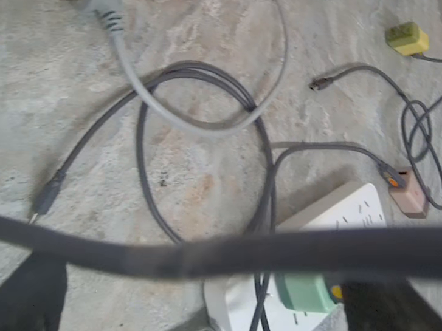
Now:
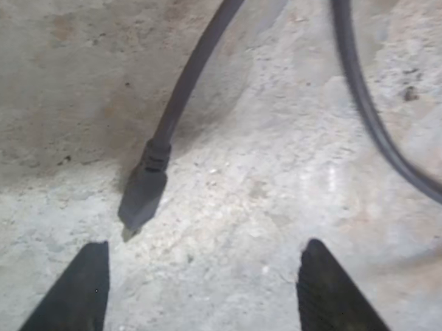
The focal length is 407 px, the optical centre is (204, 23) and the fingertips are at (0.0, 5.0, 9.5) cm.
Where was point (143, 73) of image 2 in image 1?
[56, 146]
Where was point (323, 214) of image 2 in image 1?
[120, 236]
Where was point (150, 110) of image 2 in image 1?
[55, 163]
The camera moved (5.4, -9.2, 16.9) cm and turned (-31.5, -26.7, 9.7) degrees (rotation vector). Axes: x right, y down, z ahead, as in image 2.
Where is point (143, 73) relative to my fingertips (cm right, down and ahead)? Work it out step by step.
Same point in image 1: (56, 146)
Lens distortion: small, but non-square pixels can throw off triangulation
Depth ≈ 11.7 cm
Right of the camera = (x − centre x) × depth / focal length = (143 − 204) × 11.7 / 407 = -1.8 cm
Down from the camera = (y − centre y) × depth / focal length = (73 − 23) × 11.7 / 407 = 1.4 cm
From the fingertips = (right, down, depth) − fingertips = (-1.8, 1.4, 11.7) − (0.0, 5.0, 9.5) = (-1.8, -3.6, 2.2) cm
Between the fingers? no
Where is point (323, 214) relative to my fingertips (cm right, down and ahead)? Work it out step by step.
Same point in image 1: (120, 236)
Lens distortion: small
Without the rotation = (120, 236) rotated by (31.5, 26.7, -9.7) degrees = (332, -11)
Disparity in y = -11 − 214 = -225 px
Pixels from centre = -11 − 23 = -34 px
Depth = (focal length × move down − pixels from centre × move ahead) / disparity = (407 × (-9.2) − (-34) × 16.9) / (-225) = (-3744.4 − (-574.6)) / (-225) = -3169.8 / (-225) = 14.1 cm
Right of the camera ≈ 4.1 cm
Down from the camera ≈ 6.1 cm
From the fingertips = (right, down, depth) − fingertips = (4.1, 6.1, 14.1) − (0.0, 5.0, 9.5) = (4.1, 1.1, 4.6) cm
Between the fingers? no
